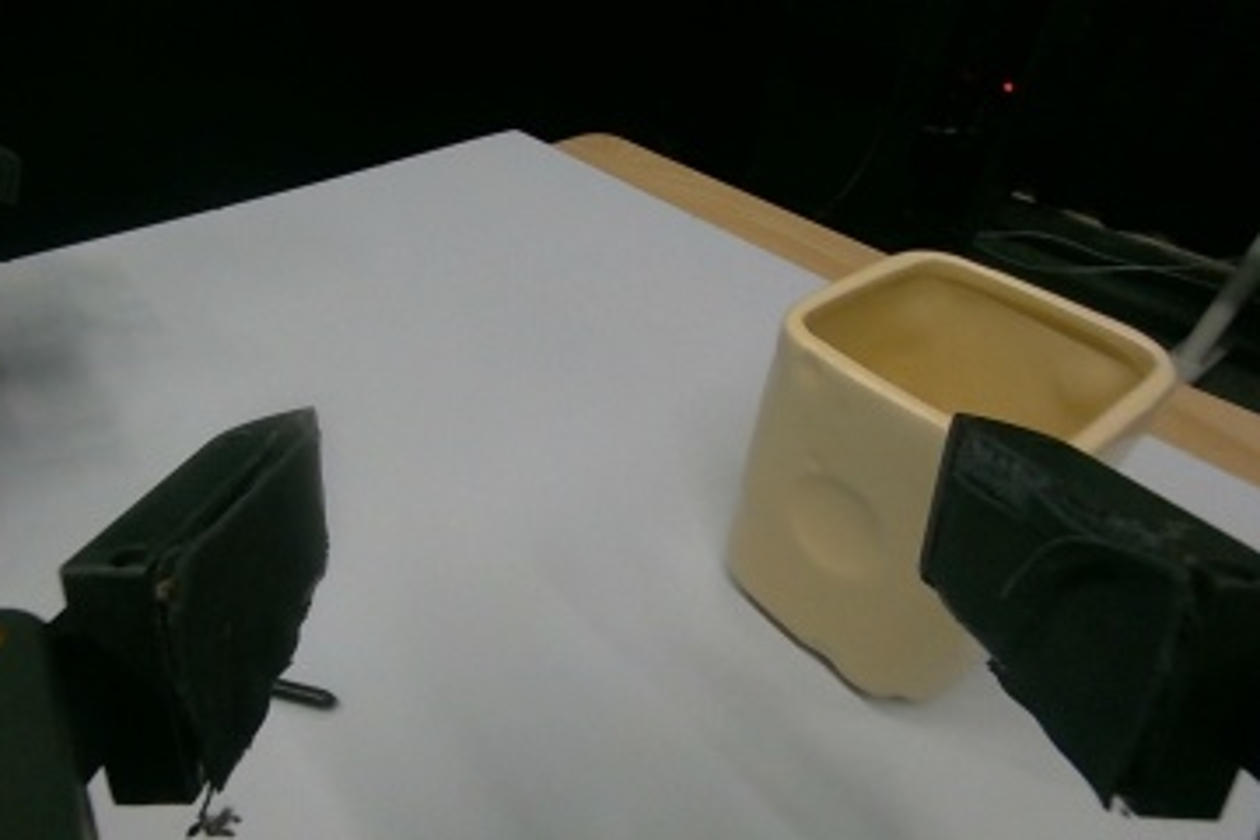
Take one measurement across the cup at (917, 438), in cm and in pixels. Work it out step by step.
Real size ≈ 13.1 cm
Edges: (782, 627), (1027, 286)
Size in pixels = √((1027 - 782)² + (627 - 286)²) = 420 px
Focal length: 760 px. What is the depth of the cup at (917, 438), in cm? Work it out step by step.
Depth = focal length · real size / size in pixels = 760 · 13.1 / 420 = 23.7 cm
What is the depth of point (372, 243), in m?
0.47
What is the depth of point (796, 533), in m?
0.23
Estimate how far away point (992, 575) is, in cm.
8.2
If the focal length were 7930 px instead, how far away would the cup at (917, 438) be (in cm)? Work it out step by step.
Depth = focal length · real size / size in pixels = 7930 · 13.1 / 420 = 247.3 cm
